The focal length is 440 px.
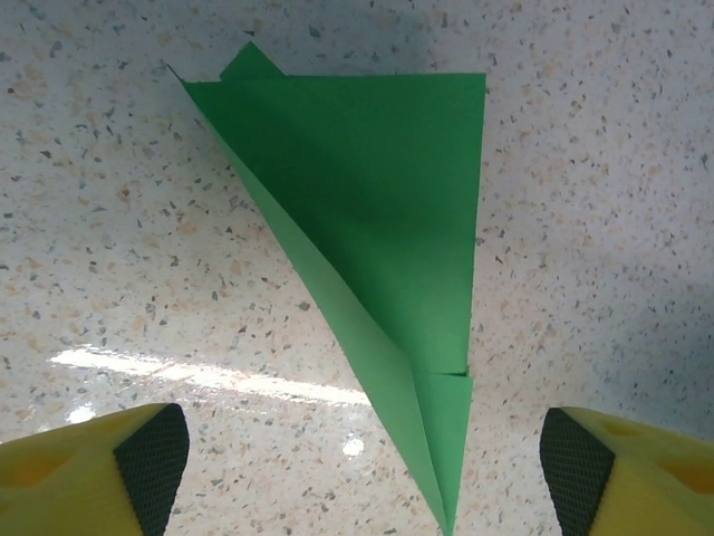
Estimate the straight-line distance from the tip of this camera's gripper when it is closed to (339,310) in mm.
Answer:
56

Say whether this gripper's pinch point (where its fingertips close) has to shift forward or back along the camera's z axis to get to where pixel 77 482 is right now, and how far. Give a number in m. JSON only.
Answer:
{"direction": "back", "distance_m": 0.033}

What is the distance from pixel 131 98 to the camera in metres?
0.13

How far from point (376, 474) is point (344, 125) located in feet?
0.45

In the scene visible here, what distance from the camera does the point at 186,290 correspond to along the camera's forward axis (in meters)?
0.14

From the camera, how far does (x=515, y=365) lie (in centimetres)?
18.5

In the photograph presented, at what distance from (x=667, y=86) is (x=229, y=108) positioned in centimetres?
17.2

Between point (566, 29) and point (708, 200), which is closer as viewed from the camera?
point (566, 29)

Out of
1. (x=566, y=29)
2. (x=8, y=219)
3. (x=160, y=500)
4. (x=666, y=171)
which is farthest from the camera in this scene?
(x=666, y=171)

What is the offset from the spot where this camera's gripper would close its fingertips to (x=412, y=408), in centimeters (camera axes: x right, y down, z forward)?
(1.8, 1.5, 5.8)

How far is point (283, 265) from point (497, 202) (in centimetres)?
8.4

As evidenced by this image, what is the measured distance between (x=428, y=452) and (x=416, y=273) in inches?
2.89

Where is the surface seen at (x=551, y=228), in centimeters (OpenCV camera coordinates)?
(7.9, -1.6, 17.5)

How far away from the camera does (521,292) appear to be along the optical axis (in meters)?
0.18

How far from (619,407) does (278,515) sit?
164 mm

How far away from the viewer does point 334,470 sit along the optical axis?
0.17 m

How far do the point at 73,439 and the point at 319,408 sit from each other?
0.337ft

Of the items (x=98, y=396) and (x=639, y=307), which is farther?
(x=639, y=307)

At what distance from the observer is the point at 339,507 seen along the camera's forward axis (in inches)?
7.03

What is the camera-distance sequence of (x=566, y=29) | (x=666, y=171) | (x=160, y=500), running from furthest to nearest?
1. (x=666, y=171)
2. (x=566, y=29)
3. (x=160, y=500)

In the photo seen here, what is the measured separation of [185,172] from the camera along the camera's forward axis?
137mm

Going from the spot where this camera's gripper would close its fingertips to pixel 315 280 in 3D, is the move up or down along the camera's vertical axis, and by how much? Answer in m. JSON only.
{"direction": "up", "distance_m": 0.030}

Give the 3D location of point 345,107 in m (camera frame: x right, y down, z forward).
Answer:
(-0.003, -0.047, 0.128)

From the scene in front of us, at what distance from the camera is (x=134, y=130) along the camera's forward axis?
0.13m

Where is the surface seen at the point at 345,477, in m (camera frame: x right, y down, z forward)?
(-0.005, 0.085, 0.176)

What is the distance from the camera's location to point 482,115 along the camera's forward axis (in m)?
0.13

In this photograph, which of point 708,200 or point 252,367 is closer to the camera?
point 252,367
